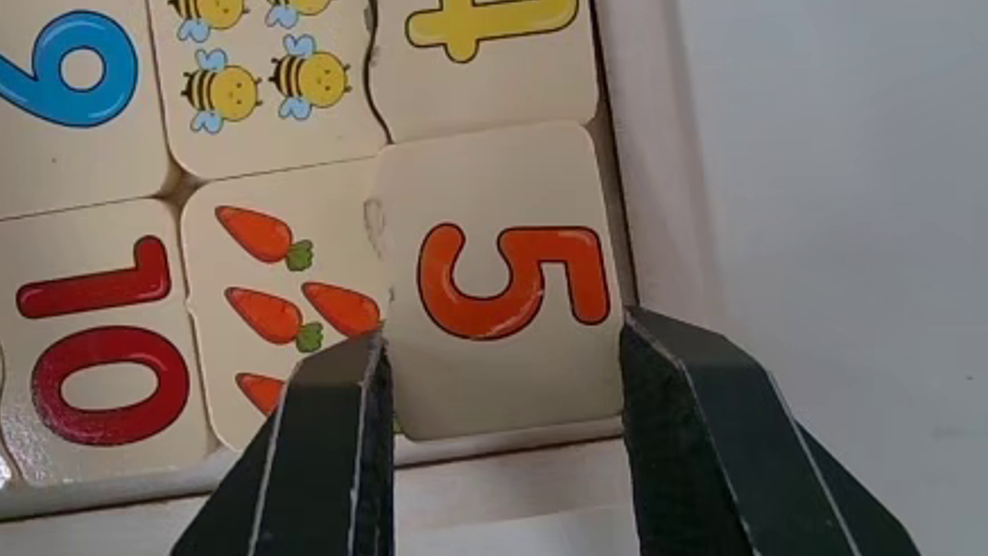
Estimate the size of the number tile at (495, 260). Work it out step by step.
True size ≈ 3.4 cm
Opposite edges: (479, 134), (518, 428)
Apparent size = √((518 - 479)² + (428 - 134)²) = 297 px
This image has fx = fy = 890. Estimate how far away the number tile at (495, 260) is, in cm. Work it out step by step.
Distance = focal length · true size / apparent size = 890 · 3.4 / 297 = 10.2 cm
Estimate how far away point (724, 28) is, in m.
0.111
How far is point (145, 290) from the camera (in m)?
0.115
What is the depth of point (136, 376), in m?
0.116
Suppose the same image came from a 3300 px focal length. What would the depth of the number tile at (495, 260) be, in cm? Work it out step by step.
Distance = focal length · true size / apparent size = 3300 · 3.4 / 297 = 37.8 cm
